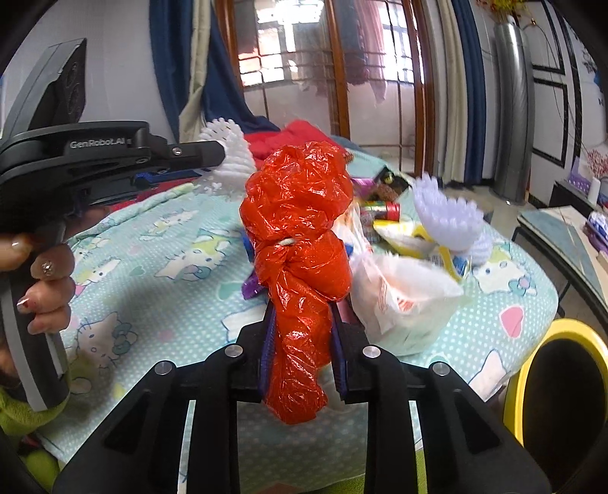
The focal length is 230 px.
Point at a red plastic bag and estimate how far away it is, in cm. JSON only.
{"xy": [300, 189], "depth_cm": 10.1}
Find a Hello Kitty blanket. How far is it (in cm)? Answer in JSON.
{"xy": [161, 271], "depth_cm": 27.7}
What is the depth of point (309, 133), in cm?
56.5
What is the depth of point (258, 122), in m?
1.431
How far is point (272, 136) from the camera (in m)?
0.649
